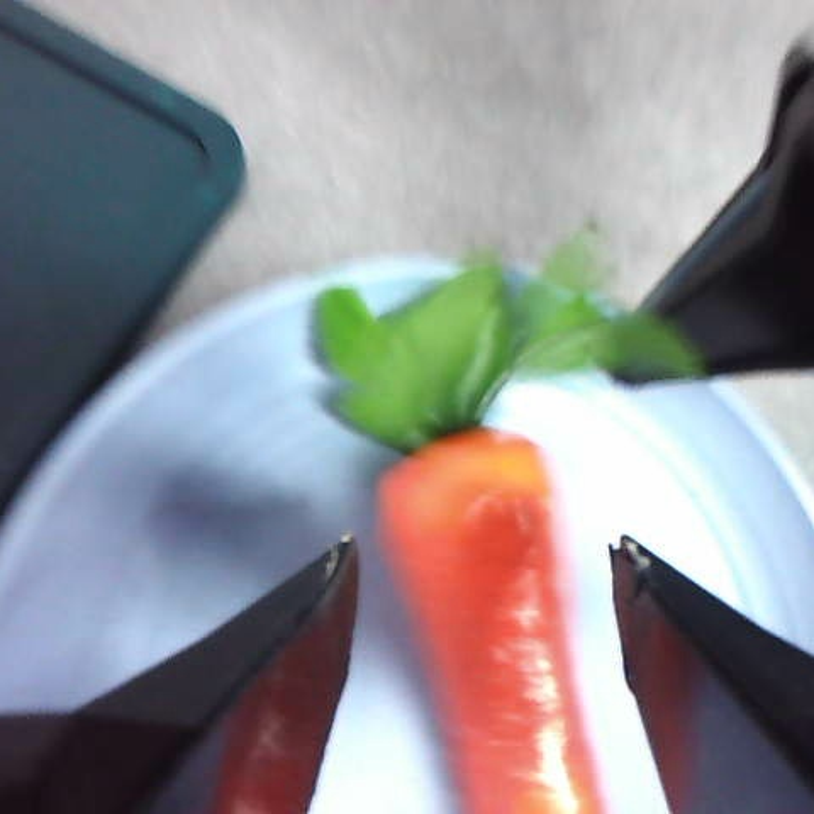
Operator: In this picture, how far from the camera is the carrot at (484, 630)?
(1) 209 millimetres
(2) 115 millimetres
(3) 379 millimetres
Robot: 2
